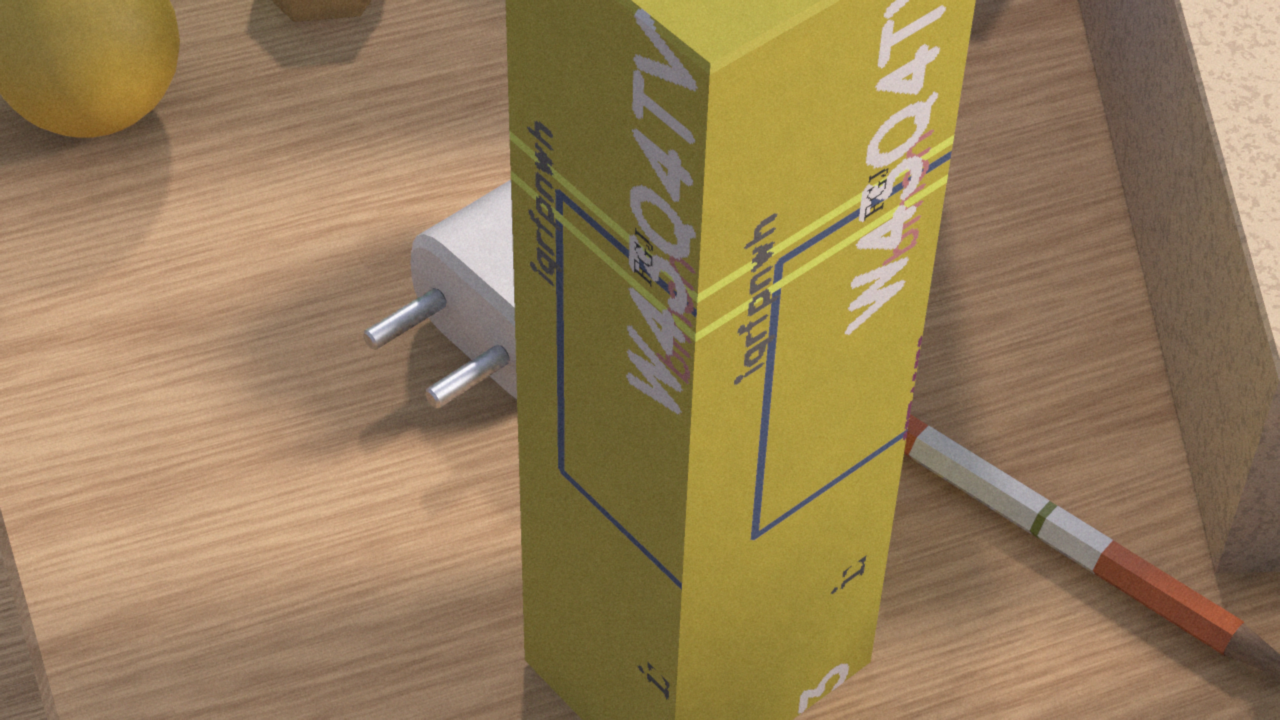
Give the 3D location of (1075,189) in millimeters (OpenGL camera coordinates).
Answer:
(91, 36, -520)

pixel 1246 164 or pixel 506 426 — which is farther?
pixel 506 426

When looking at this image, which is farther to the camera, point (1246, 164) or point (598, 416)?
point (1246, 164)

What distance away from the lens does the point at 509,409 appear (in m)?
0.478

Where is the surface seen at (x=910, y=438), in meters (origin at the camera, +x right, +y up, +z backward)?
(0.051, -0.015, -0.467)

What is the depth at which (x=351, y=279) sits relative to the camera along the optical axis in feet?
1.640

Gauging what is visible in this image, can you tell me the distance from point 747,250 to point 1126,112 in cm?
21.4

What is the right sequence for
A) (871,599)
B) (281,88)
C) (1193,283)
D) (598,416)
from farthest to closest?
1. (281,88)
2. (1193,283)
3. (871,599)
4. (598,416)

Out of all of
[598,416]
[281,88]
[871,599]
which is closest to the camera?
[598,416]

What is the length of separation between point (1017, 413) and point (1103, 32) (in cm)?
10.1

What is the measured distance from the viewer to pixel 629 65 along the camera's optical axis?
12.10 inches

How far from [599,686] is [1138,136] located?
172 mm

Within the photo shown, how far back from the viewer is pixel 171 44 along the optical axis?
1.675ft

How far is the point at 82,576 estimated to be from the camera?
1.479 ft

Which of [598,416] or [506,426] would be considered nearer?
[598,416]

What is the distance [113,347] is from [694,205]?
20.7 cm

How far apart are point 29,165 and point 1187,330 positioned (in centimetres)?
23.8

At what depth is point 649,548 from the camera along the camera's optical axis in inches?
14.73

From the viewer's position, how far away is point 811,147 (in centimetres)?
31.9

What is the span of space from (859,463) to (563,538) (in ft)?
0.162

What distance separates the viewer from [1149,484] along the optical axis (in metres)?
0.469

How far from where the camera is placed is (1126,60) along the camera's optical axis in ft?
1.690

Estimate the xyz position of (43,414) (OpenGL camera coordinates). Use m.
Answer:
(-0.114, -0.010, -0.475)
